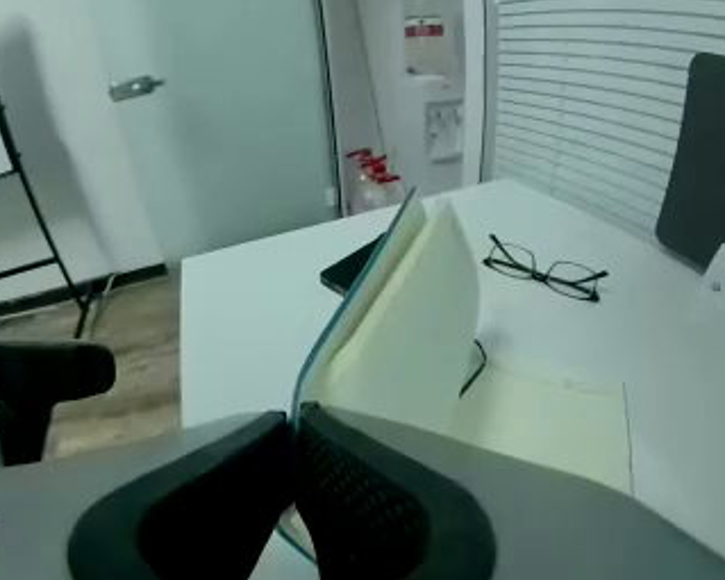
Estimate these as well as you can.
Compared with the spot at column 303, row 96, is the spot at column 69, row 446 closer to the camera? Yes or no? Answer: Yes
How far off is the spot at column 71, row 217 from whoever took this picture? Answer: 129.0cm
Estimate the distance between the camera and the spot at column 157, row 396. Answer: 111.8cm
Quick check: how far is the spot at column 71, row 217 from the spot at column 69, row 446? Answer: 108.7cm
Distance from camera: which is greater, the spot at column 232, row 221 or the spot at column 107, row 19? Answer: The spot at column 232, row 221
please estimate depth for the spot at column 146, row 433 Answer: 100.1cm
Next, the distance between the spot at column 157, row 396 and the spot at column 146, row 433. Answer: 15.3cm
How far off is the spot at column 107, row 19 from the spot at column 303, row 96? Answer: 84.7cm
